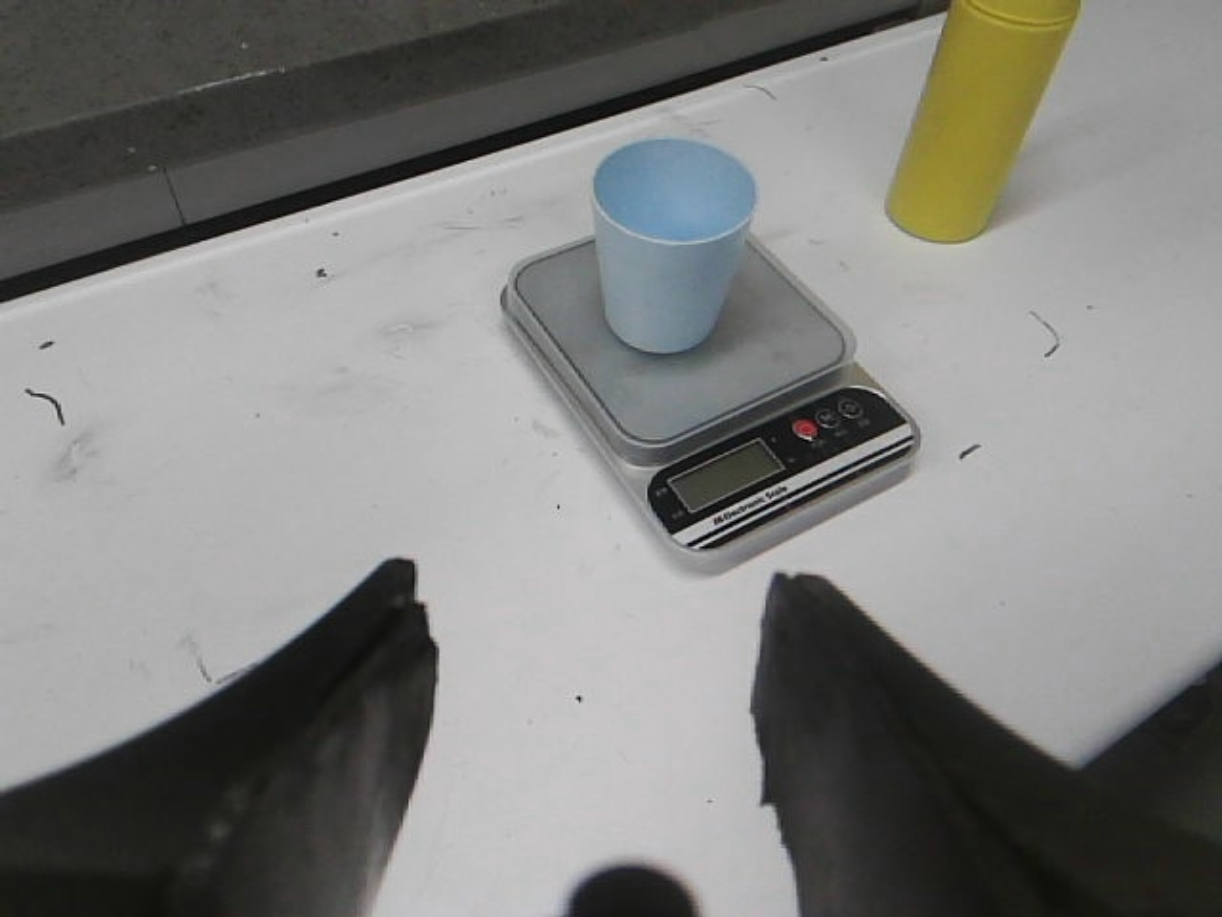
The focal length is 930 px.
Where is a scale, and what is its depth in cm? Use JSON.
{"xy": [739, 438], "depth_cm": 45.6}
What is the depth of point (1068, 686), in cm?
40.4
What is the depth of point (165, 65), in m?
0.511
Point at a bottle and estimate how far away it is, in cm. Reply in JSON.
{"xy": [999, 46], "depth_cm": 48.9}
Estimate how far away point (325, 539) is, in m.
0.437
